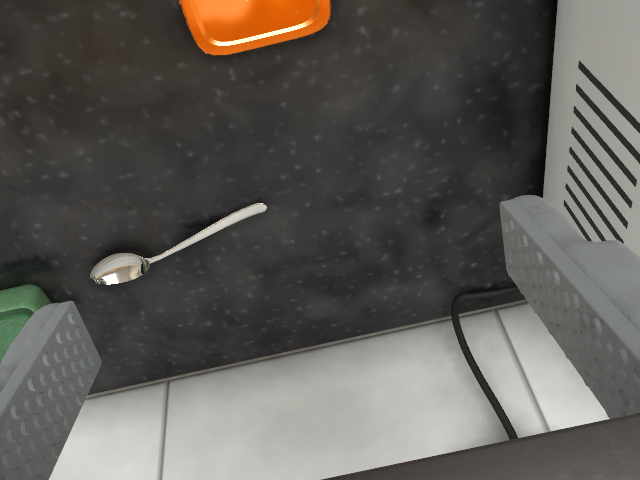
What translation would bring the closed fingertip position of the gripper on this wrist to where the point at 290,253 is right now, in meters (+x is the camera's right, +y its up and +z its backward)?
(-0.015, 0.001, -0.308)

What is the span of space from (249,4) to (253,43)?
0.068 ft

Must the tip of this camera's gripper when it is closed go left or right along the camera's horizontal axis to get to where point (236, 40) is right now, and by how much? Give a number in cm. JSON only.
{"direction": "left", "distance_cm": 3.8}

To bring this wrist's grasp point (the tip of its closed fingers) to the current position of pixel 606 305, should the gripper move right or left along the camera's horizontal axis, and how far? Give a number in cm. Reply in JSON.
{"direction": "right", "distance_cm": 5.5}

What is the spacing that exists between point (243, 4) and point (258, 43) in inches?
0.87

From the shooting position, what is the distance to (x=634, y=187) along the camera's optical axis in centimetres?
29.3

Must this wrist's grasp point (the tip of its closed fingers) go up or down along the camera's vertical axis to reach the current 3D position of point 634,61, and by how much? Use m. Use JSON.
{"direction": "up", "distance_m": 0.090}

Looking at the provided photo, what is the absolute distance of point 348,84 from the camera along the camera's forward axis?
37.0cm

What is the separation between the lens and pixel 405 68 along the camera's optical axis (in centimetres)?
36.7

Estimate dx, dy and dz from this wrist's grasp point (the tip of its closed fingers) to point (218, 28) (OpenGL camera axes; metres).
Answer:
(-0.047, 0.123, -0.168)

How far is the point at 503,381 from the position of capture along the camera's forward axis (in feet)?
1.582

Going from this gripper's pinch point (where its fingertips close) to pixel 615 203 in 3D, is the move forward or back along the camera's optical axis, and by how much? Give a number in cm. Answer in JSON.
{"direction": "forward", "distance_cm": 16.5}

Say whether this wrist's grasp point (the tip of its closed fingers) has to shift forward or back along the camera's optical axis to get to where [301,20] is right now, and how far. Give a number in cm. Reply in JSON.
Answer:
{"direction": "forward", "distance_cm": 17.0}

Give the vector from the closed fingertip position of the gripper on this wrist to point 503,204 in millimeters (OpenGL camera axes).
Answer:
(50, 20, 9)

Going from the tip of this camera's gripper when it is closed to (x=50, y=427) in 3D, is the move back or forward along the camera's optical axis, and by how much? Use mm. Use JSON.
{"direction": "back", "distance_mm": 25}

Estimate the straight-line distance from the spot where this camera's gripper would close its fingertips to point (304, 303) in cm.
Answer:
35.0

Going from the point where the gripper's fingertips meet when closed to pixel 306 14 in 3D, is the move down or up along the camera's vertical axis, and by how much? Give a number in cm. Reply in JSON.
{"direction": "up", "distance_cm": 13.1}

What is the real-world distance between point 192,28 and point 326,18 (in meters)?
0.071

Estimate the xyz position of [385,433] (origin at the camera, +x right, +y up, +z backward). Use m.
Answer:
(0.051, -0.151, -0.470)

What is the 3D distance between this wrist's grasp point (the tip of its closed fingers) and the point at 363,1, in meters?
0.236
